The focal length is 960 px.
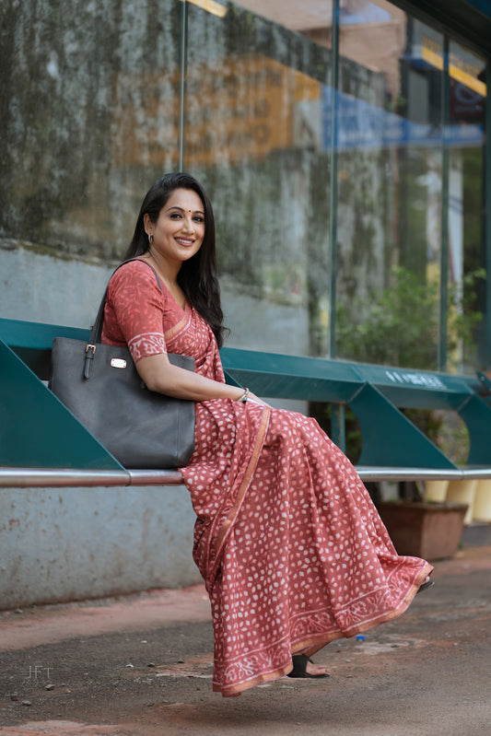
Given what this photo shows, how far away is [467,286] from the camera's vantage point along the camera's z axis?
6938mm

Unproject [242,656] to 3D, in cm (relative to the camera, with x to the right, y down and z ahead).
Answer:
(-1, 81, 270)

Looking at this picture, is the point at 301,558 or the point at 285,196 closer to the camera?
the point at 301,558

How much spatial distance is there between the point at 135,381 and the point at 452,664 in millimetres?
1679

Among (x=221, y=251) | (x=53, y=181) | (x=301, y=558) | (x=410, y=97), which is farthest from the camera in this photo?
(x=410, y=97)

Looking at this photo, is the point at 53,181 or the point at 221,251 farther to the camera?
the point at 221,251

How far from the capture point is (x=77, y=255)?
443cm

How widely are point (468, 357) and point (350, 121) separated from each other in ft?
6.18

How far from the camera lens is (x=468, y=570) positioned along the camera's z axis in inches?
257

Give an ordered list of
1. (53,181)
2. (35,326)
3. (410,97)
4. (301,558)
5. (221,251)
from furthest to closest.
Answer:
1. (410,97)
2. (221,251)
3. (53,181)
4. (35,326)
5. (301,558)

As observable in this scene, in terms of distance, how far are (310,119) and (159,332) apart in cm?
350

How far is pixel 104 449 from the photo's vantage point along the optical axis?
281cm

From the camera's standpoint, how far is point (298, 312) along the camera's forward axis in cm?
593

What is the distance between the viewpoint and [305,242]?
19.7ft

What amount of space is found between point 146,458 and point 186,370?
299 millimetres

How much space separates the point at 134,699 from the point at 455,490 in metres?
4.54

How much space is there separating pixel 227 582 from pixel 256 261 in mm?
3264

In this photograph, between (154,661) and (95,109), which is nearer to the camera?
(154,661)

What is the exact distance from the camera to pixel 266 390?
4.55 meters

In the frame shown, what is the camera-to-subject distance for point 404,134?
671 centimetres

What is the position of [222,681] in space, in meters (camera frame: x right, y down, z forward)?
(-0.06, 0.86, 2.65)

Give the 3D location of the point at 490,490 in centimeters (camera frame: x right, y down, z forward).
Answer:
(186, 93, 733)

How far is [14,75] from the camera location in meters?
4.09
